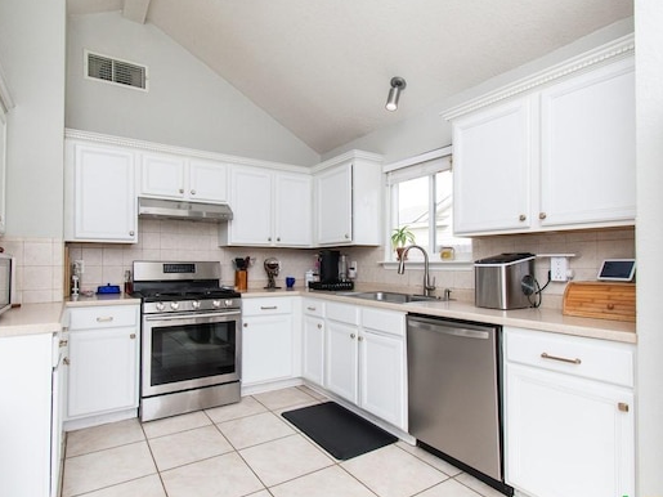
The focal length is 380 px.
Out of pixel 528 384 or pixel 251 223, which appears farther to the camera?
pixel 251 223

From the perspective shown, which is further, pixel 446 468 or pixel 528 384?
pixel 446 468

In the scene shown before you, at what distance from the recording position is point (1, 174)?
2222 mm

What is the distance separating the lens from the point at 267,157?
4.15 meters

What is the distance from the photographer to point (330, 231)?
375cm

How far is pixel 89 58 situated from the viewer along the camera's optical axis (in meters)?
3.26

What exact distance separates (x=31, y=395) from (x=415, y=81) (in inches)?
121

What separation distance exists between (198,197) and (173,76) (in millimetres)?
1301

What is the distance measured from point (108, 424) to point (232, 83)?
3321mm

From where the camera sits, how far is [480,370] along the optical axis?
6.43 feet

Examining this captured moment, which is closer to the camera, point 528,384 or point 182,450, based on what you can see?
point 528,384

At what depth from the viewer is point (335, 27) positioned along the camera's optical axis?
9.22 ft

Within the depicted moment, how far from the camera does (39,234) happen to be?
8.08 ft

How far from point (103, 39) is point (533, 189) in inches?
146

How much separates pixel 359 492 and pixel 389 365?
81 cm

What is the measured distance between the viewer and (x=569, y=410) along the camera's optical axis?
1.65m

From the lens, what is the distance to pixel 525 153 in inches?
85.5

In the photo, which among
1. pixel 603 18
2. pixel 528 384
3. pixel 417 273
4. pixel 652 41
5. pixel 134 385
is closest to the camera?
pixel 652 41

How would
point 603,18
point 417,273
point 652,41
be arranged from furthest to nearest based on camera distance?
point 417,273 → point 603,18 → point 652,41

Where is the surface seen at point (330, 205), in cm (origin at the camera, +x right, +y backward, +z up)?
(-2, -376, 43)

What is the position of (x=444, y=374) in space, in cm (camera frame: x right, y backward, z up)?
(63, -214, -71)

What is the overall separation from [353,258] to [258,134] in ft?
5.57

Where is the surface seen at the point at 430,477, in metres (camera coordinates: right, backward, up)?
(0.54, -2.05, -1.25)
